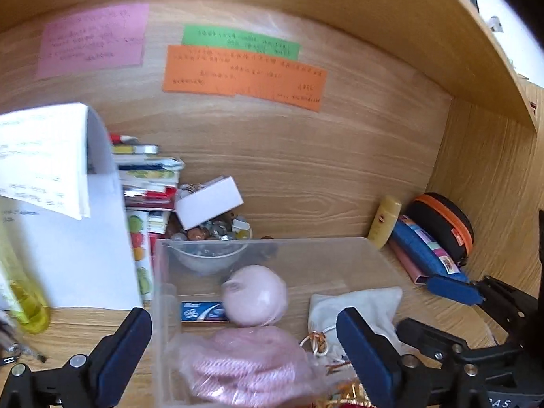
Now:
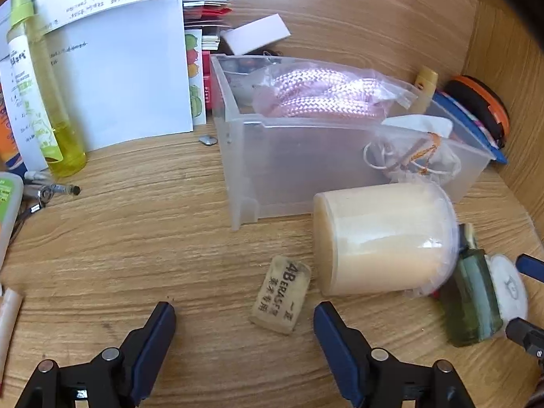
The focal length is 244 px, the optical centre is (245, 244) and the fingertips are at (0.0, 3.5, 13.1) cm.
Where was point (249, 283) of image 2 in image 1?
out of view
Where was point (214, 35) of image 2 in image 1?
[160, 217]
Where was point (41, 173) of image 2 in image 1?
[9, 319]
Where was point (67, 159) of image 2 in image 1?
[32, 322]
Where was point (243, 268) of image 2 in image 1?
out of view
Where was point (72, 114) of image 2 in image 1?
[32, 275]
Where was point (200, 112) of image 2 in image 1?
[149, 290]
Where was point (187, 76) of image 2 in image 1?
[133, 259]
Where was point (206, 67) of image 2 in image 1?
[153, 249]
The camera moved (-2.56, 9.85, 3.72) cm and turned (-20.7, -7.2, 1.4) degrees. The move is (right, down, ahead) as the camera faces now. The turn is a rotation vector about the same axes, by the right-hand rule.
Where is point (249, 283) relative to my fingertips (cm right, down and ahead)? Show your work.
Same point in image 1: out of view, so can't triangulate
Depth by eye: about 13.6 cm
Right of the camera = (x - centre x) * depth / focal length = (249 - 245) * 13.6 / 244 = 0.2 cm
Down from the camera = (y - centre y) * depth / focal length = (283 - 244) * 13.6 / 244 = 2.2 cm
Offset = (right, down, depth) - fingertips = (0.2, 2.2, 13.6) - (0.0, 3.5, 13.1) = (0.2, -1.3, 0.5) cm
If I closed now, would that point be between the fingertips? maybe
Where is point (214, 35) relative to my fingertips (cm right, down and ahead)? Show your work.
Same point in image 1: (160, 217)
Lens distortion: too large to triangulate
Depth by eye: about 16.8 cm
Right of the camera: about -3.0 cm
Down from the camera: about -20.0 cm
Offset = (right, down, depth) - fingertips = (-3.0, -20.0, 16.8) - (0.0, 3.5, 13.1) = (-3.0, -23.5, 3.7) cm
If I closed now, would that point be between the fingertips? no
